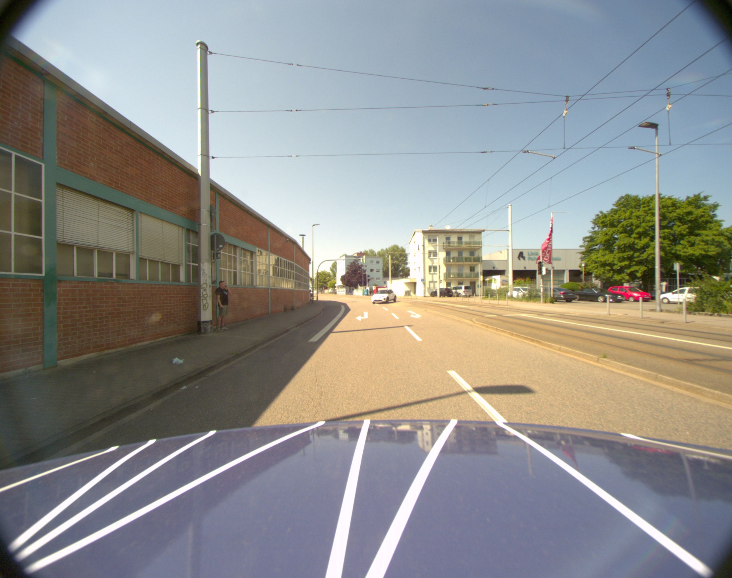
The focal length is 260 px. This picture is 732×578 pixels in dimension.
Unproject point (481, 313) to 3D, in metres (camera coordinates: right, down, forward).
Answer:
(6.84, 1.28, 15.43)

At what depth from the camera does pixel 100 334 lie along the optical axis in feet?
17.8

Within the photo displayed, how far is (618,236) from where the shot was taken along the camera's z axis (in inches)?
1113

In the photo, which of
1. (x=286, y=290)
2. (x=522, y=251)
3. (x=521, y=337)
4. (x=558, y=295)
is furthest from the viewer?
(x=522, y=251)

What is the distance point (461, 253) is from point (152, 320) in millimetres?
46797

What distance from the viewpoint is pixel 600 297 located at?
24.6m

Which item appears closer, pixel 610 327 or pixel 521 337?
pixel 521 337

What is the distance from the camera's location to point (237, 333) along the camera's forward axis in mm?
9333

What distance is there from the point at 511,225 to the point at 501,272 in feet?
86.0

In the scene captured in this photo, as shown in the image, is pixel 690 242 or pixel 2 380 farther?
pixel 690 242

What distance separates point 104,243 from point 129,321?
183 centimetres

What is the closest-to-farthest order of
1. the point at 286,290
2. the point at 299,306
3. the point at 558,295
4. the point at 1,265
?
1. the point at 1,265
2. the point at 286,290
3. the point at 299,306
4. the point at 558,295

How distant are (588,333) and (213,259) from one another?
13.2 metres

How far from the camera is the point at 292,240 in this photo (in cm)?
1833

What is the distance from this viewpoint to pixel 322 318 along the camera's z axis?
15.4m

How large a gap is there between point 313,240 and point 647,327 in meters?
27.9

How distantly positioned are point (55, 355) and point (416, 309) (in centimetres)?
1809

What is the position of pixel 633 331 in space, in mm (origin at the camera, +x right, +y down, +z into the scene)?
(8991, 1328, 8674)

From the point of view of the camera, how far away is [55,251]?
4674mm

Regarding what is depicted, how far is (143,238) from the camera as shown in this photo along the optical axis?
6522 millimetres

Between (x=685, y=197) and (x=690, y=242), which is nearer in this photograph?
(x=690, y=242)

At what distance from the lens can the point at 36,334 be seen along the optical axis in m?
4.36

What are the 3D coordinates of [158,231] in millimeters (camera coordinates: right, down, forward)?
(-5695, -1659, 7017)
